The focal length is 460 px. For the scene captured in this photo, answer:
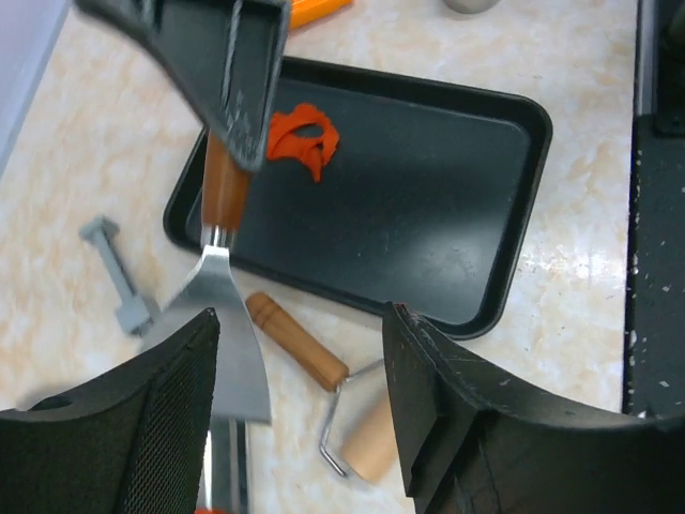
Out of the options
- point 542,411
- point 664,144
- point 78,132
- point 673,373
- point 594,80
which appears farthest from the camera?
point 78,132

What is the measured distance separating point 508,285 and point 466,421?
0.34 m

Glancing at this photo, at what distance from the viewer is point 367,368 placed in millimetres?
417

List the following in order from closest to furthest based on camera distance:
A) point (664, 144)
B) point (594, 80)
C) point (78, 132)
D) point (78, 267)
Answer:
1. point (664, 144)
2. point (594, 80)
3. point (78, 267)
4. point (78, 132)

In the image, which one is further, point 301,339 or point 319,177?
point 319,177

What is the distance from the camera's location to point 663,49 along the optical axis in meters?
0.45

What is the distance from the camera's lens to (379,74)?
1.580 feet

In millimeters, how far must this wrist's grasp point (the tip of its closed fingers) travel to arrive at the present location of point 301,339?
267

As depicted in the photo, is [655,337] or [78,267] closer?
[655,337]

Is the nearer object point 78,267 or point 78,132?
point 78,267

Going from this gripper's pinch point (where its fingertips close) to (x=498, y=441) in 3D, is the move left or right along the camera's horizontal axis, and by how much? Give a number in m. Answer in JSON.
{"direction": "right", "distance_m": 0.033}

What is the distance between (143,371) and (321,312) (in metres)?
0.35

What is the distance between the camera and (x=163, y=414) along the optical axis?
82mm

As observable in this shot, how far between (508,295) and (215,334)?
0.34 m

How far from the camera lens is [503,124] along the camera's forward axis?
46.8 centimetres

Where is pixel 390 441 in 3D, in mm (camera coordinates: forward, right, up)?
(365, 36, -144)

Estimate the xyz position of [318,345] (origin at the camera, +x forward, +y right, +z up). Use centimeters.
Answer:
(41.0, -2.2, -7.8)

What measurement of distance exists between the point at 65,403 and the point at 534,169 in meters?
0.43

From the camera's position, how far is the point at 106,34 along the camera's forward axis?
1.960 ft

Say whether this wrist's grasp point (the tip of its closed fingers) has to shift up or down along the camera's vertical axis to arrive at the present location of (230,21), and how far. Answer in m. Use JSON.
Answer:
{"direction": "up", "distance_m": 0.129}

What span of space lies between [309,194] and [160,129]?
8.35 inches

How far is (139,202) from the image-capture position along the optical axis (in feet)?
1.68

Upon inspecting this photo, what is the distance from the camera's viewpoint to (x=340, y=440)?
0.41 meters

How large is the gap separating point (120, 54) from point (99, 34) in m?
0.06

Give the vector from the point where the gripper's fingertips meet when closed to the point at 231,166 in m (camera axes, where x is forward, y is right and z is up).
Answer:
(0.085, -0.046, 0.066)

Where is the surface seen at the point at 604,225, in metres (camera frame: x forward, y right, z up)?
(0.426, 0.231, 0.028)

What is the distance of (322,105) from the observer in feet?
1.67
